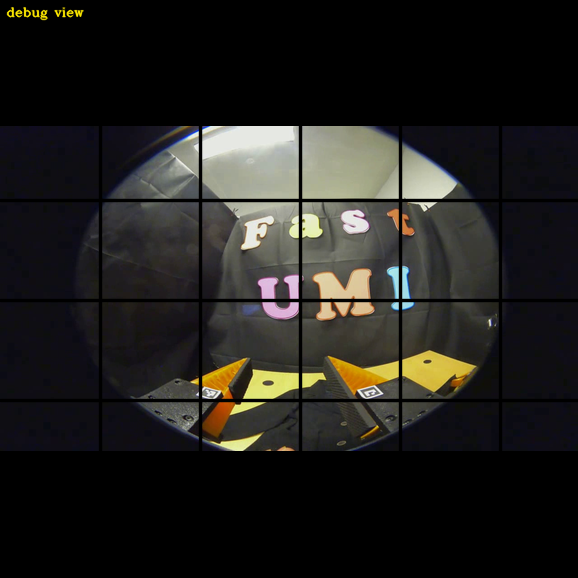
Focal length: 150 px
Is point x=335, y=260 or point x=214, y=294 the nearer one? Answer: point x=335, y=260
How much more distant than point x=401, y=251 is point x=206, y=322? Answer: 208 millimeters
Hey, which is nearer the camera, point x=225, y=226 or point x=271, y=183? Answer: point x=225, y=226
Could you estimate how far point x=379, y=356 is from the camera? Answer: 614 millimeters
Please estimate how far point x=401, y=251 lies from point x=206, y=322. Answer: 1360 millimeters
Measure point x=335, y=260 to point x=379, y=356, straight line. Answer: 691 millimeters
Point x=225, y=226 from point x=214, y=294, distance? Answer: 594 millimeters
